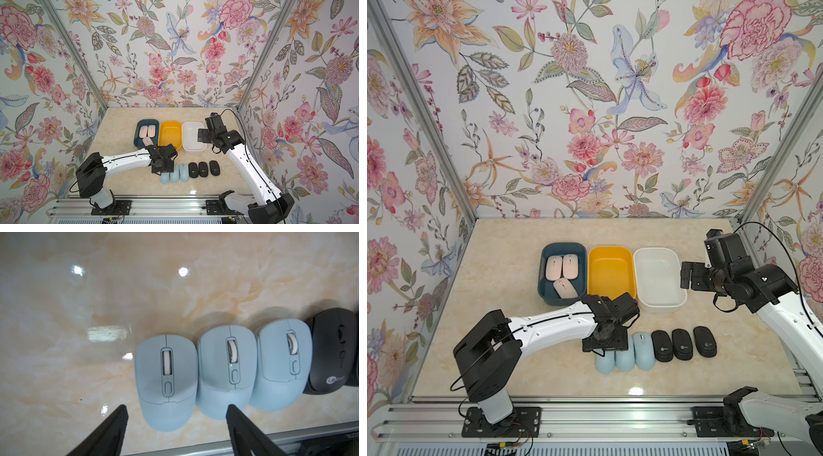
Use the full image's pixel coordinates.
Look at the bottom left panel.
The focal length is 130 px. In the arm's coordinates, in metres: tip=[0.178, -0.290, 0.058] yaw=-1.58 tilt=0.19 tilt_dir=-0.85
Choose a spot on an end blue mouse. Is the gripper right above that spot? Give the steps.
End blue mouse: at (165, 381)
Spot straight below the gripper: (175, 396)
Gap right in the image ≈ -0.007 m
Gap up in the image ≈ 0.013 m
Image right, in the arm's axes = (cos(yaw), sin(yaw)) = (cos(-1.58), sin(-1.58)) = (-0.009, -1.000)
Image up, in the arm's axes = (-sin(yaw), cos(yaw)) = (1.000, -0.009)
Move = gap right × image right + gap up × image up = -0.007 × (-0.009, -1.000) + 0.013 × (1.000, -0.009) = (0.013, 0.007) m
Target = tip + move = (0.178, -0.290) + (0.013, 0.007) = (0.191, -0.283) m
Length of the move = √(0.013² + 0.007²) = 0.015 m
Lined up (within 0.02 m)? 0.015 < 0.02, so yes
